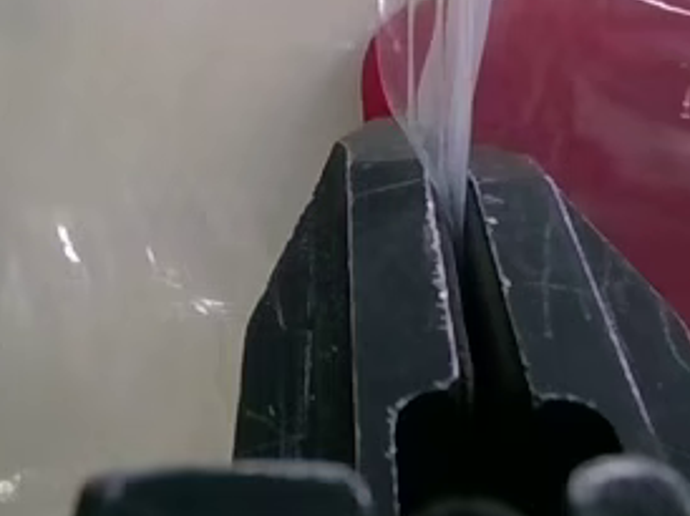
Pixel x=8, y=179 or pixel x=99, y=514, farther from camera?
Pixel x=8, y=179.
10cm — is pixel x=255, y=439 closer than that to the camera? (Y/N)
Y.
Tell me how far into the scene pixel x=81, y=23 sits, measured from the camera. Roughly is fine.
~19cm.
quick q: pixel x=243, y=104 under 10cm from the cam? (Y/N)
N.
How far is pixel x=8, y=179 located from pixel x=255, y=439? Roughly is fine.
~12cm.
